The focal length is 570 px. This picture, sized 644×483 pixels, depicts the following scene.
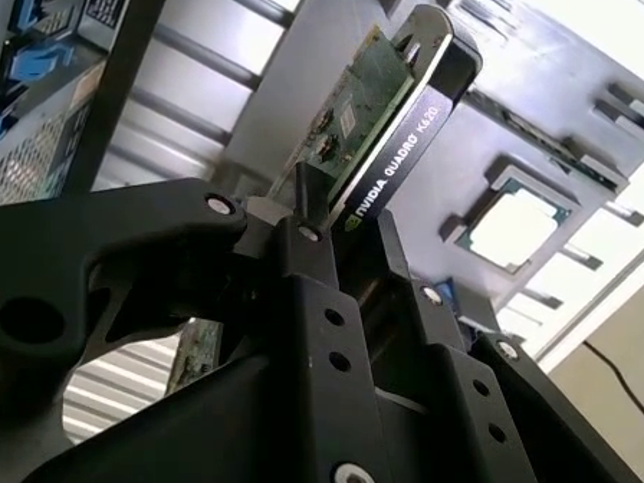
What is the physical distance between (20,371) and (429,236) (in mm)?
319

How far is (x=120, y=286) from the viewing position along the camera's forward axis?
0.297ft

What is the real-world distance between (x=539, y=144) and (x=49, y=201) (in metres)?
0.27

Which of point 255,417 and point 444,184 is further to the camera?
point 444,184

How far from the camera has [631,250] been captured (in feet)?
1.23

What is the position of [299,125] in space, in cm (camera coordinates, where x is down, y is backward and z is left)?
(-6.7, -32.6, 1.3)

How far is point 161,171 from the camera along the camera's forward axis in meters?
0.35

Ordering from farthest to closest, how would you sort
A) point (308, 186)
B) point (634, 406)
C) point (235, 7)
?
1. point (634, 406)
2. point (235, 7)
3. point (308, 186)

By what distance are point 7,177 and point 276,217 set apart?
0.16 metres

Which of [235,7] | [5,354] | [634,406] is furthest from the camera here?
[634,406]

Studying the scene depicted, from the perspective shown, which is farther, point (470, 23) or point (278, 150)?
point (278, 150)

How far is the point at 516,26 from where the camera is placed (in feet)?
0.90

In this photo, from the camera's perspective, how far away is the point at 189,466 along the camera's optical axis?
0.06m

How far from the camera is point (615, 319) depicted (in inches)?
60.93

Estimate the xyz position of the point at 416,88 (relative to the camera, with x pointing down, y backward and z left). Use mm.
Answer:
(-34, -125, -21)

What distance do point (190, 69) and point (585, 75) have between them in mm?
217

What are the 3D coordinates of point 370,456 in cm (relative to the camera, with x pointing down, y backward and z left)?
(2.5, -6.8, -0.6)

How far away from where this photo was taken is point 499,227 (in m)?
0.34

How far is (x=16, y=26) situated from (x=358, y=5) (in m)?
0.18

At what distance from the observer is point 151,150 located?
13.43 inches

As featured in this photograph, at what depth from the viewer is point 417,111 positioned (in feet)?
0.42

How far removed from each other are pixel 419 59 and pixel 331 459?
0.09 meters

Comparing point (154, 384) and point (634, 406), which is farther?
point (634, 406)
